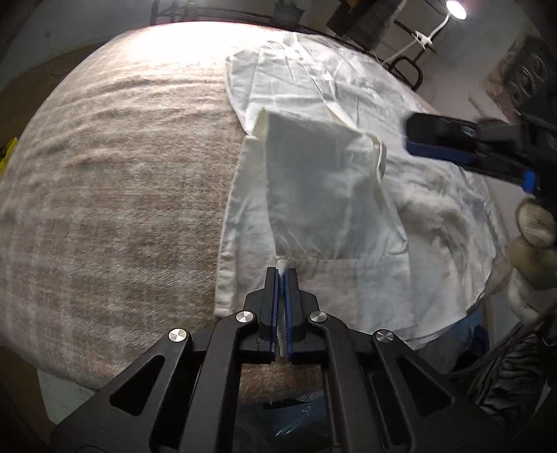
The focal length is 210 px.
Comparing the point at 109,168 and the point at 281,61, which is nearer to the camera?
the point at 109,168

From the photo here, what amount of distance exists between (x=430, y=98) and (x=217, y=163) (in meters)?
1.733

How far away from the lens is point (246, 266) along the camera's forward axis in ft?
0.417

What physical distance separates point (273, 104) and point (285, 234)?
13.9cm

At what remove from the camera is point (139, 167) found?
132mm

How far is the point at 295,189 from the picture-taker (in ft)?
0.483

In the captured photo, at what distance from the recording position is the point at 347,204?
14.9 centimetres

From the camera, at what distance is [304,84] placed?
0.217m

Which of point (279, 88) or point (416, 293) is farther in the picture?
point (279, 88)

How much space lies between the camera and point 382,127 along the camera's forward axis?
0.244 meters

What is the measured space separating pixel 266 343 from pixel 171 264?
78 millimetres

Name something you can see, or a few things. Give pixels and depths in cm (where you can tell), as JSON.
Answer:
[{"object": "white crumpled cotton garment", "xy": [348, 181]}, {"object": "beige woven table cover", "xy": [122, 195], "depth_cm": 12.1}]

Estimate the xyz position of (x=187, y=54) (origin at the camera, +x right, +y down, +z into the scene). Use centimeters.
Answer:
(-12.9, -23.5, 21.1)

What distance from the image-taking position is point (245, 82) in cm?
19.9

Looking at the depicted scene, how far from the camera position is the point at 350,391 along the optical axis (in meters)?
0.043

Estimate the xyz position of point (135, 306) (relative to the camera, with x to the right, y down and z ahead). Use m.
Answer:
(-0.085, 0.049, 0.098)

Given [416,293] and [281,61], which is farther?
[281,61]

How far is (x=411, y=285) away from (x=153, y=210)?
0.693 ft
